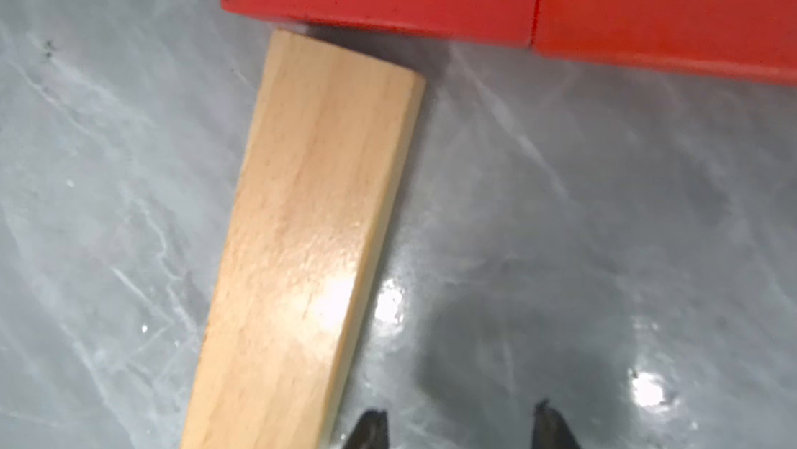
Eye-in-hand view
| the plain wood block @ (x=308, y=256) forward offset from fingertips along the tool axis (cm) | 1.6 |
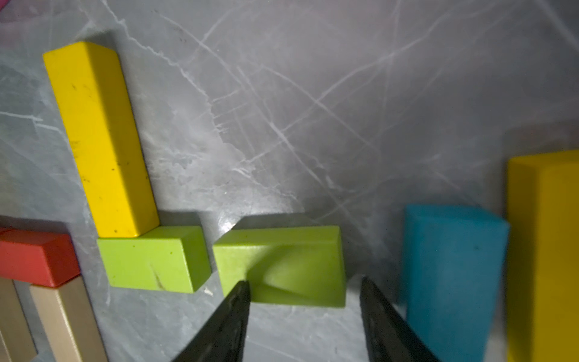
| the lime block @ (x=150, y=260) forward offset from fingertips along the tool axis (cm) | 1.7 |
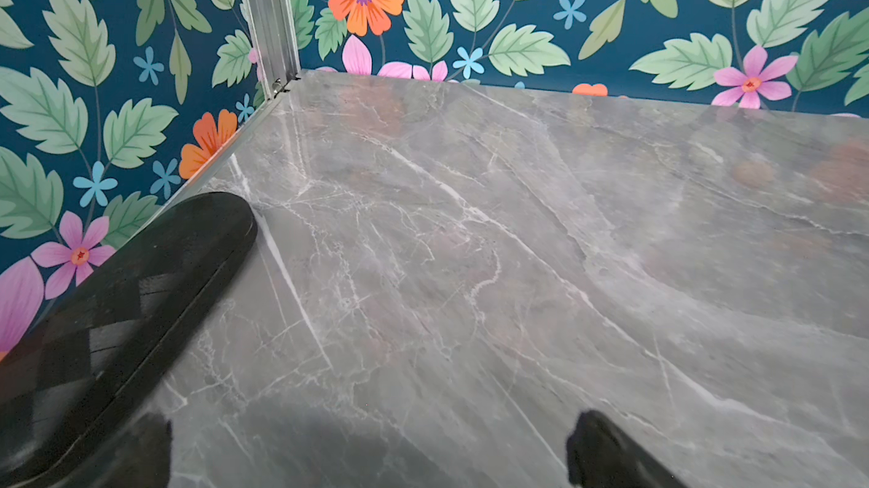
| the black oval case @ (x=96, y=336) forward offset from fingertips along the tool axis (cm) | 7.3 |
